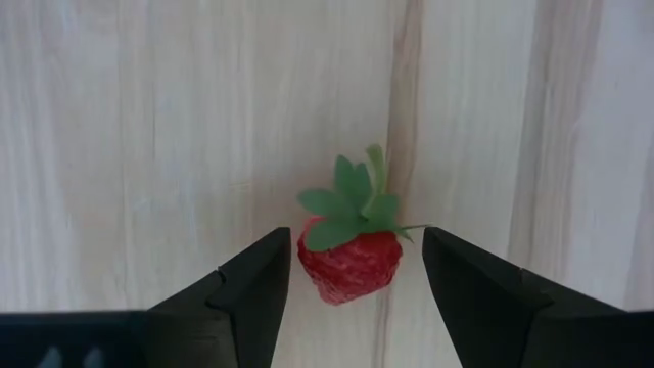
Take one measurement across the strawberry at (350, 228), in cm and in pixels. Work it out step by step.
True span ≈ 3.8 cm
Edges: (333, 187), (376, 290)
Apparent span = √((376 - 333)² + (290 - 187)²) = 112 px
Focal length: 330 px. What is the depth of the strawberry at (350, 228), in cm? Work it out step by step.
Distance from the camera = focal length × true span / apparent span = 330 × 3.8 / 112 = 11.2 cm
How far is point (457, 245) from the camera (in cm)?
8.9
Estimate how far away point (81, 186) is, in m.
0.117
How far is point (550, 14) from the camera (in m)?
0.112
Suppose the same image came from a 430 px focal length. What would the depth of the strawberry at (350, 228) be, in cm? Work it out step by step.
Distance from the camera = focal length × true span / apparent span = 430 × 3.8 / 112 = 14.6 cm
